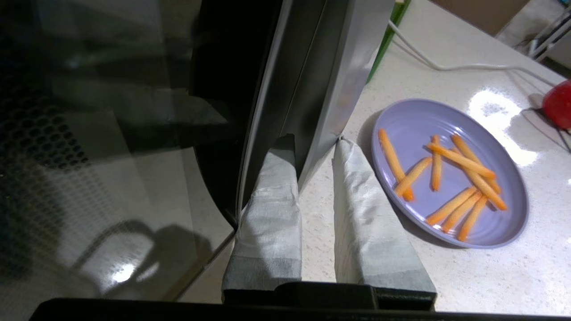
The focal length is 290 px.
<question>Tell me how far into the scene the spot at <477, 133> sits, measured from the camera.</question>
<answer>~363 millimetres.</answer>
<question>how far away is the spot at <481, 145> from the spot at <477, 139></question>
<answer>~9 millimetres.</answer>
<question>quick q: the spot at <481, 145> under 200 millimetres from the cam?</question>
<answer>No.</answer>
